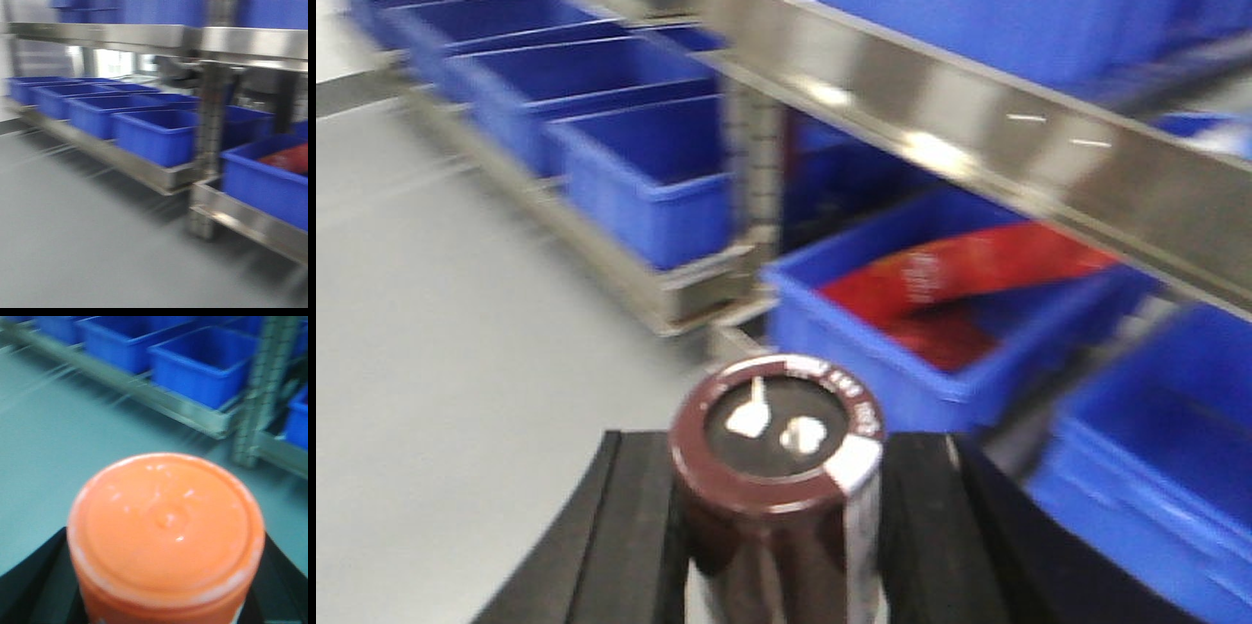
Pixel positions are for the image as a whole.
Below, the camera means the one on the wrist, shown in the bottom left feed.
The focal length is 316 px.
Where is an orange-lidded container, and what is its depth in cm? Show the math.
Pixel: (165, 521)
Edge pixels: (67, 538), (264, 538)
Size in the image = 264 − 67 = 197 px
Actual size ≈ 5.4 cm
Depth = focal length × actual size / size in the image = 316 × 5.4 / 197 = 8.7 cm
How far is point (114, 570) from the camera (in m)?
0.079
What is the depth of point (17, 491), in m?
1.371
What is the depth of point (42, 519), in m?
1.301
